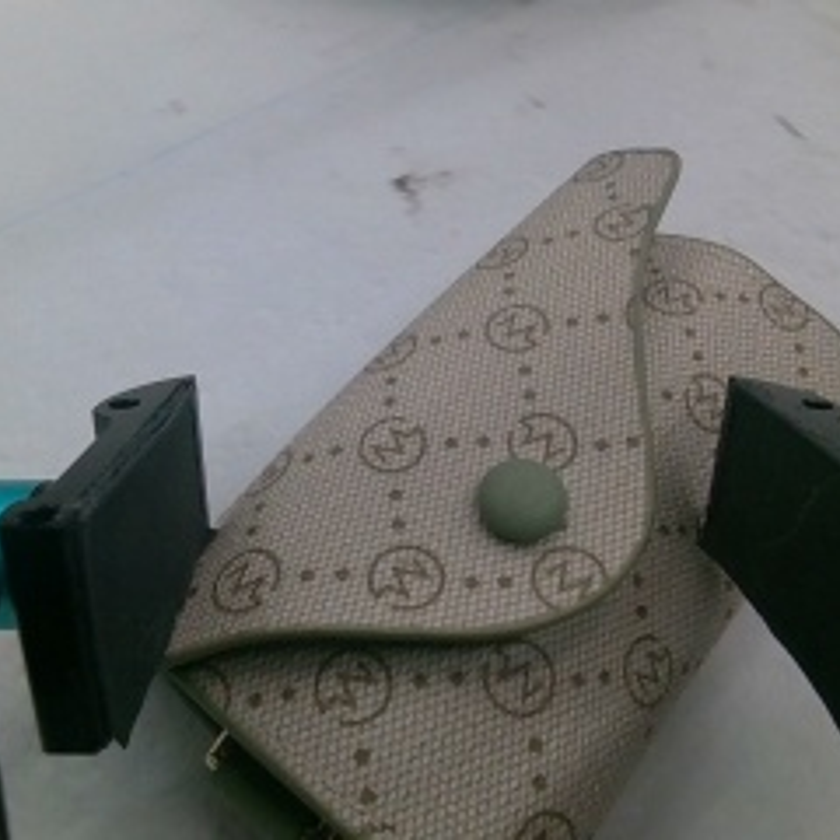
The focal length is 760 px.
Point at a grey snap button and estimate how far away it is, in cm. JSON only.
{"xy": [519, 495], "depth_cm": 8.9}
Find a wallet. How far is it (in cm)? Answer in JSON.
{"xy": [491, 579], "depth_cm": 8.7}
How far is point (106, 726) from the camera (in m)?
0.070
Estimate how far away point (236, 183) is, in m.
0.163
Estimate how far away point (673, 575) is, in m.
0.096
